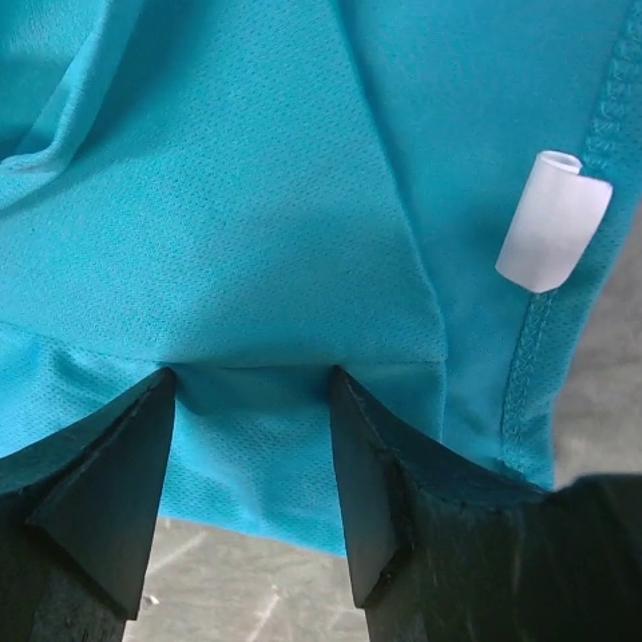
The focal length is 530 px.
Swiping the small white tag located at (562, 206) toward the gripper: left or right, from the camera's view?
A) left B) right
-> A
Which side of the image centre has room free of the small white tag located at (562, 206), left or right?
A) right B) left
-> B
